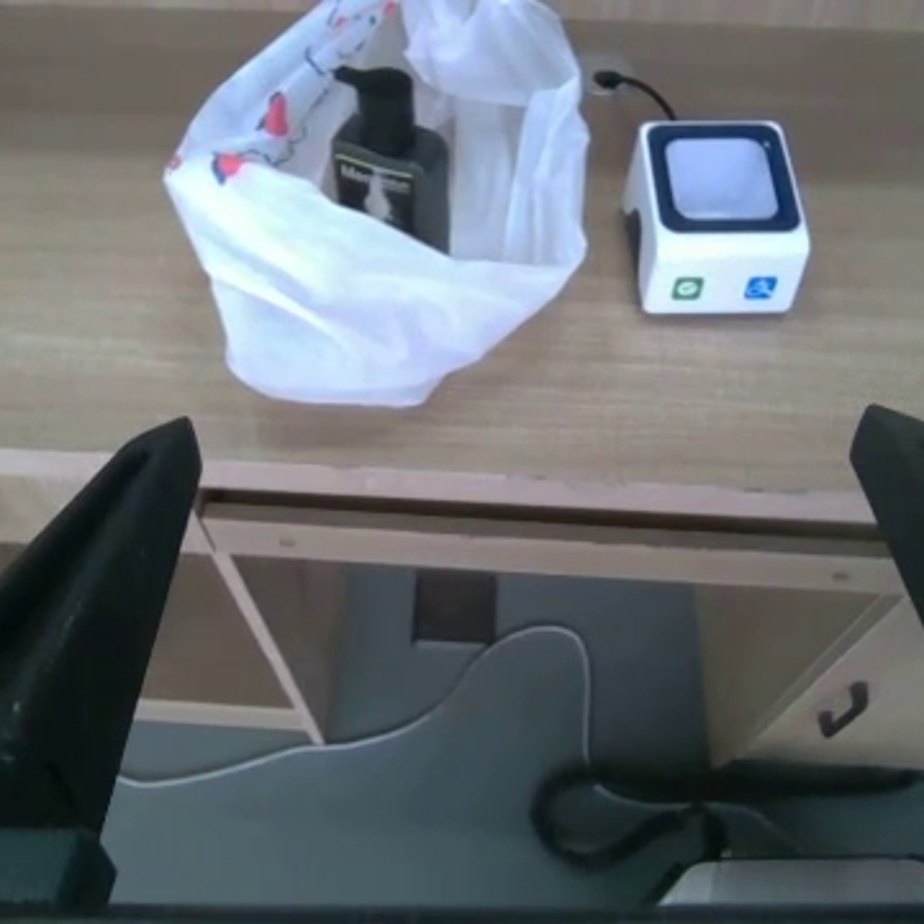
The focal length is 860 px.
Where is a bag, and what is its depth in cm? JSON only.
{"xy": [360, 311], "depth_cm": 45.4}
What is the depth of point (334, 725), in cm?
112.2
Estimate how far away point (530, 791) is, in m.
1.069
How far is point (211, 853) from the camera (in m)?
1.040
